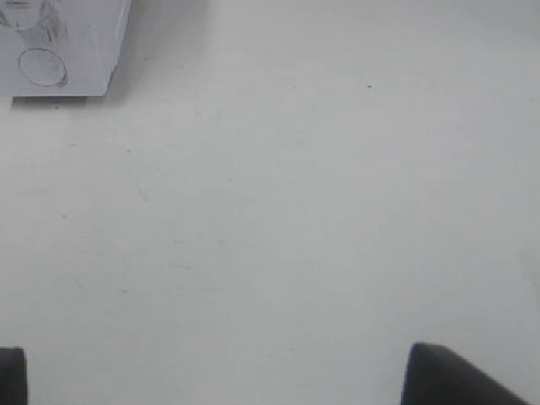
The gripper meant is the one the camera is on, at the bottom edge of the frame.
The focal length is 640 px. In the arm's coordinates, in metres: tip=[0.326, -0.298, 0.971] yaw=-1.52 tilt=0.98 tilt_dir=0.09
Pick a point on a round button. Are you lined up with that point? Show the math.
Round button: pixel (42, 68)
Where the gripper would land if lowered vertically: below the image
Gap right in the image ≈ -0.139 m
Gap up in the image ≈ 0.346 m
Image right, in the arm's axes = (cos(yaw), sin(yaw)) = (cos(-1.52), sin(-1.52)) = (0.051, -0.999)
Image up, in the arm's axes = (-sin(yaw), cos(yaw)) = (0.999, 0.051)
Move = gap right · image right + gap up · image up = -0.139 · (0.051, -0.999) + 0.346 · (0.999, 0.051) = (0.339, 0.157) m
Goal = tip + move = (0.326, -0.298) + (0.339, 0.157) = (0.665, -0.141) m
Length of the move = √(0.339² + 0.157²) = 0.374 m
Lined up (within 0.02 m)? 0.374 ≥ 0.02, so no
